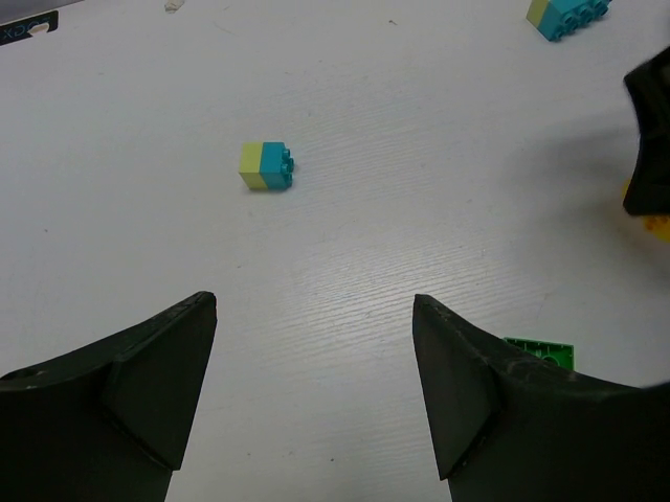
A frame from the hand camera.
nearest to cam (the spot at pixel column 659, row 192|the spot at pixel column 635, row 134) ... spot at pixel column 659, row 192
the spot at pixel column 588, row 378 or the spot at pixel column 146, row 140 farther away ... spot at pixel column 146, row 140
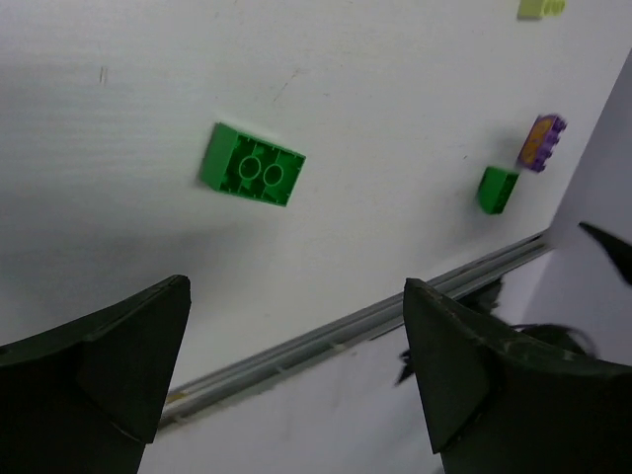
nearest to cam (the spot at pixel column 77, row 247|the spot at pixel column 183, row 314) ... spot at pixel column 183, row 314
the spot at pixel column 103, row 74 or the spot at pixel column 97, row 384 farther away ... spot at pixel column 103, row 74
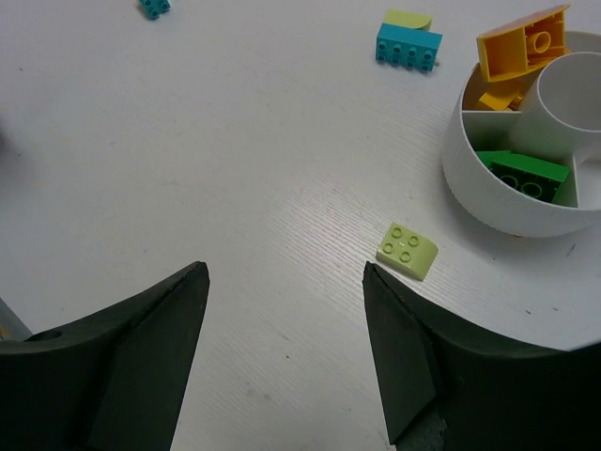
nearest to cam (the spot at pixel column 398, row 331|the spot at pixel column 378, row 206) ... spot at pixel column 398, row 331
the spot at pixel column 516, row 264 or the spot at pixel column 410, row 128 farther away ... spot at pixel column 410, row 128
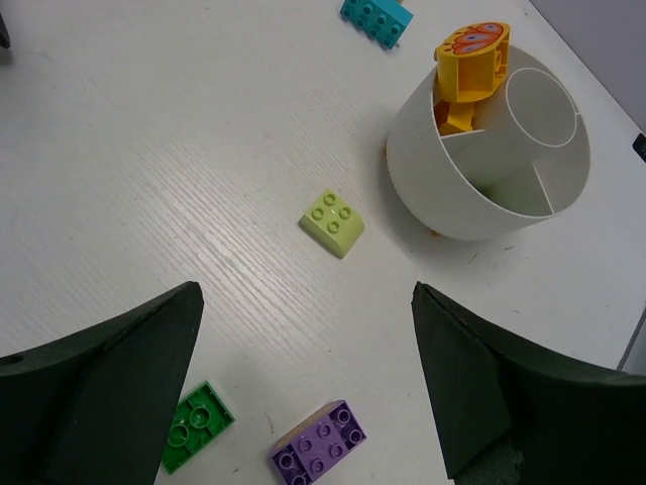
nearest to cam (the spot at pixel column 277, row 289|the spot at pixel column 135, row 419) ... spot at pixel column 135, row 419
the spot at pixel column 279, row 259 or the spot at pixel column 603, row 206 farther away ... spot at pixel column 603, row 206
